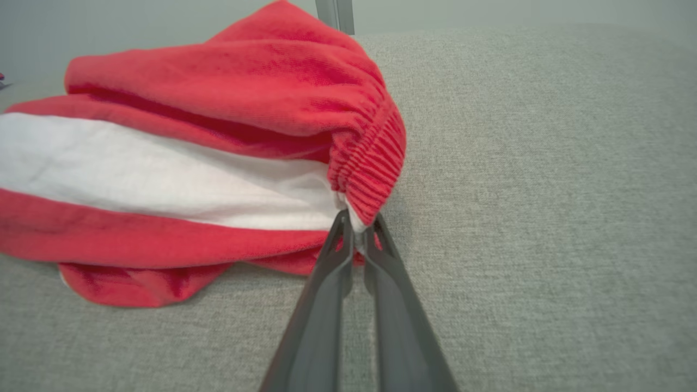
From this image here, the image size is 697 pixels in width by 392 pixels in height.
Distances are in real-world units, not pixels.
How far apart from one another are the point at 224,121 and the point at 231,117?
1.3 cm

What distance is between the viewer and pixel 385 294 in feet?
0.220

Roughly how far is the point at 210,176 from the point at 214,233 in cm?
2.3

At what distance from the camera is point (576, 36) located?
0.261 meters

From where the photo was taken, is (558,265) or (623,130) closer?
(558,265)

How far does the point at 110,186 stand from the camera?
0.105 m

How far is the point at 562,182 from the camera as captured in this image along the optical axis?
0.141 metres

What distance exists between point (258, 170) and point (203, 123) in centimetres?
2.9

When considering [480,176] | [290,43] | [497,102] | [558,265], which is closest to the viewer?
[290,43]

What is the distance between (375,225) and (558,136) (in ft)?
0.481

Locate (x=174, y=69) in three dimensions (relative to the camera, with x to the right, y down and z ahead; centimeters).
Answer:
(-6.7, -4.9, 10.1)

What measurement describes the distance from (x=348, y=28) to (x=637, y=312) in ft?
2.068

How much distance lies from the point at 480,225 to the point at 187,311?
0.142 metres

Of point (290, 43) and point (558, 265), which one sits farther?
point (558, 265)

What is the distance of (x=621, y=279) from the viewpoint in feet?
0.358

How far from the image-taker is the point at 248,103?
0.300 feet

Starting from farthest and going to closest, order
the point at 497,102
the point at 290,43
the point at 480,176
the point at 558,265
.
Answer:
the point at 497,102 > the point at 480,176 > the point at 558,265 > the point at 290,43

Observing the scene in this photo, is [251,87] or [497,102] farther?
[497,102]

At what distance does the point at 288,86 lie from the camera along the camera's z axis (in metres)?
0.096

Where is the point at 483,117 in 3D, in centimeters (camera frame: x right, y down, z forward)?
(9.0, -5.2, 17.9)

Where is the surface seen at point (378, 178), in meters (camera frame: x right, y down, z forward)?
(0.010, -0.006, 0.092)

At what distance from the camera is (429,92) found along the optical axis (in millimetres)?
202

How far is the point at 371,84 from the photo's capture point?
0.094 m
